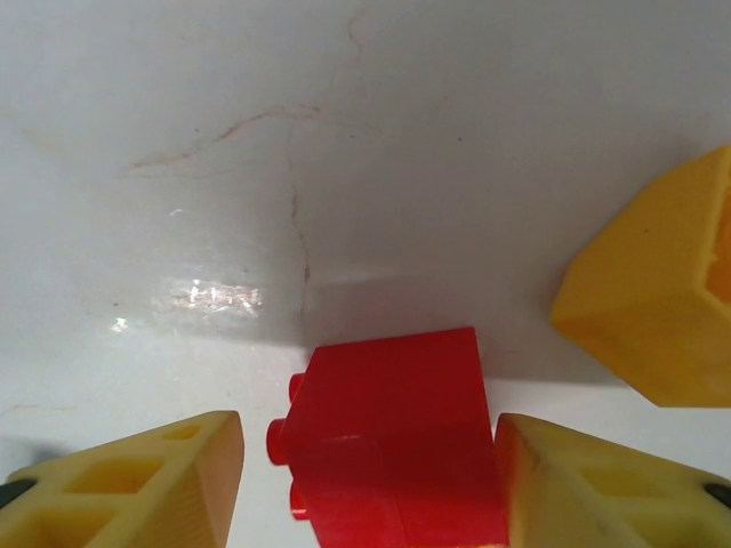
Q: Based on the wrist camera, what up or down move of the end effector aligns it with the orange lego seen at (x=663, y=297)? Use m. Return JSON. Positive means up.
A: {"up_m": 0.039}
Q: How far does the red lego seen at (x=393, y=440) lie from the point of view of this shot? Use m. Return JSON.
A: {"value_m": 0.079}
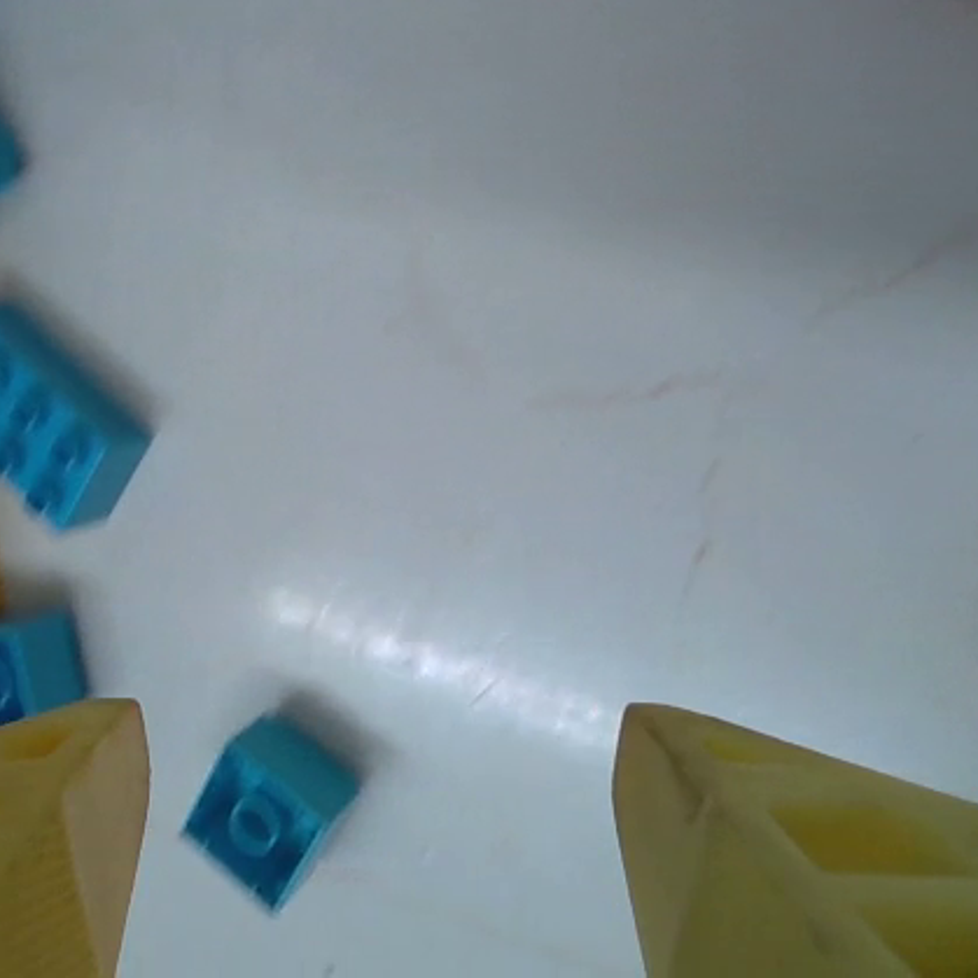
Q: Based on the wrist camera, what up or down move of the end effector aligns it with the small blue studded plastic brick seen at (x=269, y=804)? Use m. Return JSON. Positive means up.
A: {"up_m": -0.110}
Q: How far does the small blue studded plastic brick seen at (x=269, y=804) lie from the point of view of this shot? Use m. Return JSON.
A: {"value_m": 0.221}
